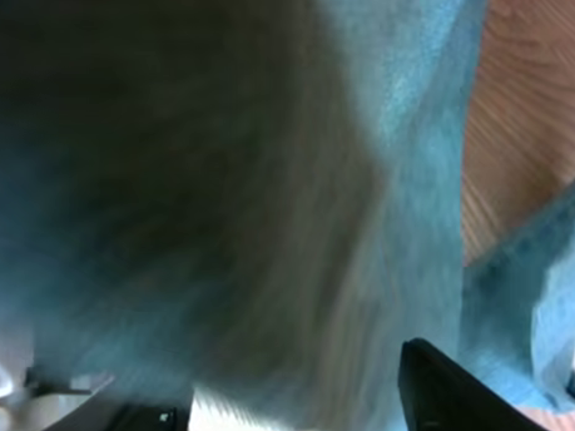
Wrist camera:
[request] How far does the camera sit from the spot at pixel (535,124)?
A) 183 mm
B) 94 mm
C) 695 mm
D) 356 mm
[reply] D)
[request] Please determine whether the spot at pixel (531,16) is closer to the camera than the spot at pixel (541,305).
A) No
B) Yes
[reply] A)
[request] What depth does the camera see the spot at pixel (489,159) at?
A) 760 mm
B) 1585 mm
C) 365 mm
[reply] C)
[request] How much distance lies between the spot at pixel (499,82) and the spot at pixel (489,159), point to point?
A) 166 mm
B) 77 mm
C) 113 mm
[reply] B)
